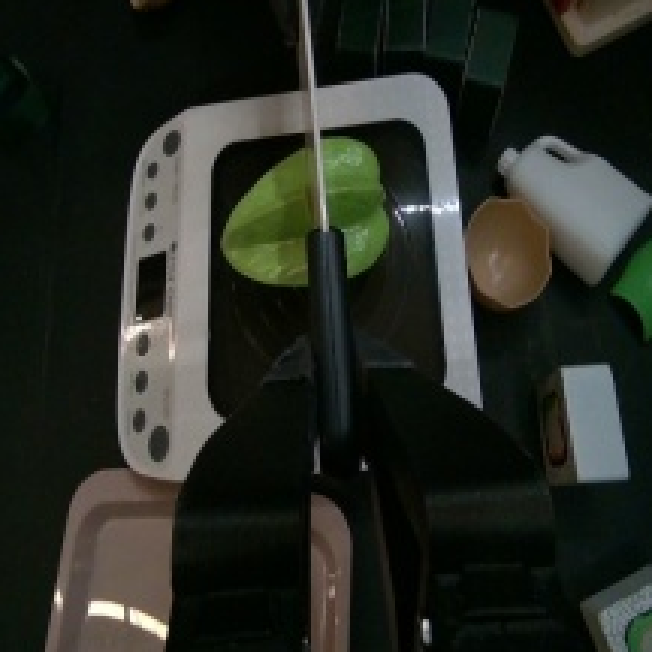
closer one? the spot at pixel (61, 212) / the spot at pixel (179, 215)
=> the spot at pixel (179, 215)
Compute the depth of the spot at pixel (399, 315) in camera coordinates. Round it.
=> around 0.21 m
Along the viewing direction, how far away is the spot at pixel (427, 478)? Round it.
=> around 0.08 m
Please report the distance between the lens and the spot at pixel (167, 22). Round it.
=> around 0.31 m
